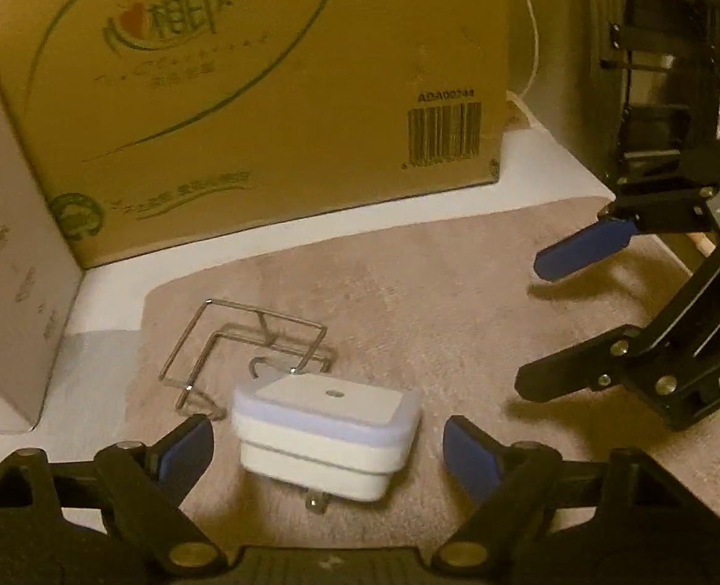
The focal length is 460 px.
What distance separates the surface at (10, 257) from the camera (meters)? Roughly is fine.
0.20 m

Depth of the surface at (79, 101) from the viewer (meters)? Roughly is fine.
0.21 m

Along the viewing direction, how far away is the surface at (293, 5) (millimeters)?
211 mm

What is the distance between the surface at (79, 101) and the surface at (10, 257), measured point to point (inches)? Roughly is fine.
4 in

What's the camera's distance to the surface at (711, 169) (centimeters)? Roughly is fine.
16 cm

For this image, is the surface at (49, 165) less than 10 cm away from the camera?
No

